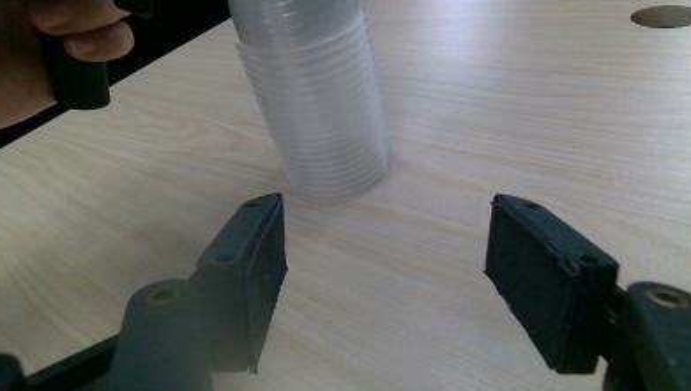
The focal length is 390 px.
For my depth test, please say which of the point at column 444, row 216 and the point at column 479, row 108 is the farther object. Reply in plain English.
As for the point at column 444, row 216 and the point at column 479, row 108, the farther away is the point at column 479, row 108.
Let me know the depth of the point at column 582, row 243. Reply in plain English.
Seen from the camera, the point at column 582, row 243 lies at a depth of 2.9 inches.
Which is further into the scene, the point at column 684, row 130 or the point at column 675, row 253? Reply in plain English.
Measured from the camera, the farther of the point at column 684, row 130 and the point at column 675, row 253 is the point at column 684, row 130.
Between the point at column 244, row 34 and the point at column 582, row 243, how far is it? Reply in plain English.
The point at column 582, row 243 and the point at column 244, row 34 sit about 6.8 inches from each other.
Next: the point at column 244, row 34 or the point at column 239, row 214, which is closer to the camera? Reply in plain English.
When the point at column 244, row 34 and the point at column 239, row 214 are compared by distance to the camera, the closer is the point at column 239, row 214.
